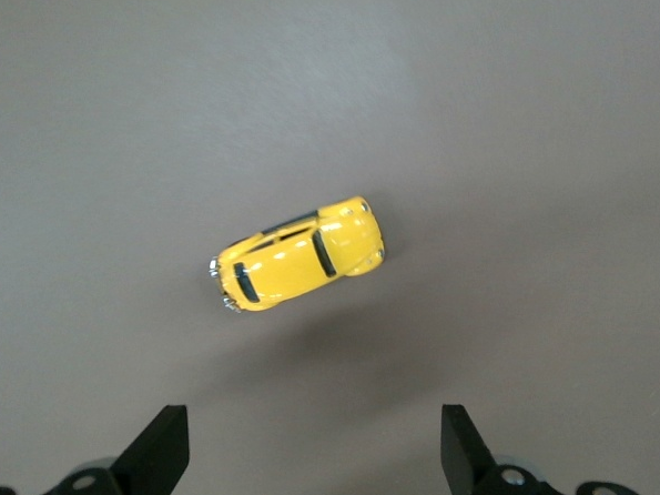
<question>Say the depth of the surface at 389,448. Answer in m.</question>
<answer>0.314</answer>
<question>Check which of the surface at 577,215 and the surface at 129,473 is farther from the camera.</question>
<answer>surface at 577,215</answer>
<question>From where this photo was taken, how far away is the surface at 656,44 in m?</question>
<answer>0.265</answer>
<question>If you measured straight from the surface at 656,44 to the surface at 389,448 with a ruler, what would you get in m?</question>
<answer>0.325</answer>
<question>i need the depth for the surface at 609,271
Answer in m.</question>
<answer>0.292</answer>
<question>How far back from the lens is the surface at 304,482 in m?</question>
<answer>0.317</answer>
